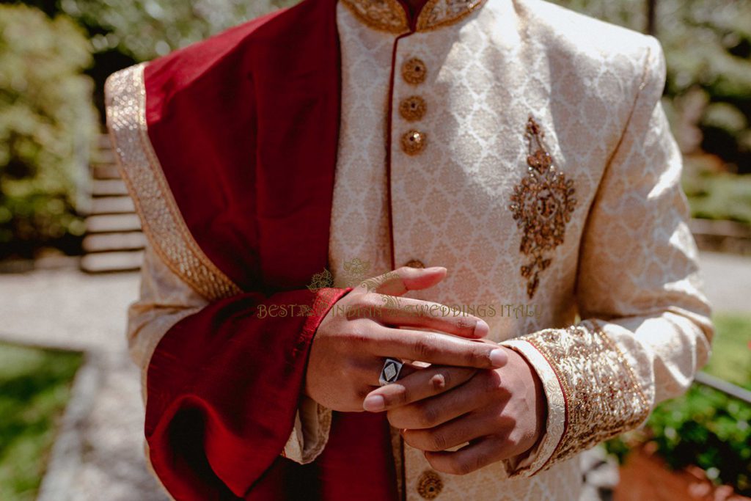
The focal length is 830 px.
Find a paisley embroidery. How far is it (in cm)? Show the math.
Location: (540, 207)
Edge pixels: (531, 298), (534, 119)
Size in the image = sqrt((534 - 531)**2 + (298 - 119)**2) = 179 px
Actual size ~ 18.7 cm
Depth = focal length * actual size / size in the image = 830 * 18.7 / 179 = 86.7 cm
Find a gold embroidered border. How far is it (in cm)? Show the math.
Location: (155, 188)
Edge pixels: (110, 77), (209, 298)
Size in the image = sqrt((209 - 110)**2 + (298 - 77)**2) = 242 px
Actual size ~ 26.3 cm
Depth = focal length * actual size / size in the image = 830 * 26.3 / 242 = 90.2 cm
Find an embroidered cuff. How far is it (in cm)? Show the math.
Location: (590, 386)
Edge pixels: (571, 326), (604, 439)
Size in the image = sqrt((604 - 571)**2 + (439 - 326)**2) = 118 px
Actual size ~ 12.1 cm
Depth = focal length * actual size / size in the image = 830 * 12.1 / 118 = 85.1 cm
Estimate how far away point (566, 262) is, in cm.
90.9
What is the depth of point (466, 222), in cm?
84.9
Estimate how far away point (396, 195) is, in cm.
85.9
